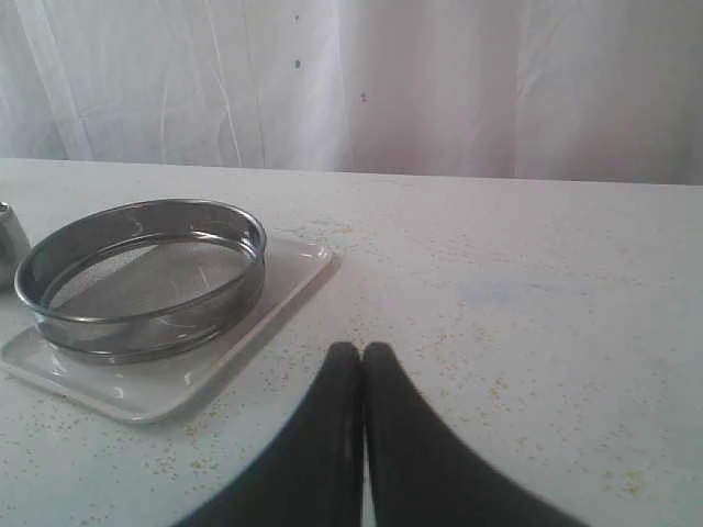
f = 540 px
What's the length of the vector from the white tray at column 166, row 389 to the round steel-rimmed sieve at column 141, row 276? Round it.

~7 inches

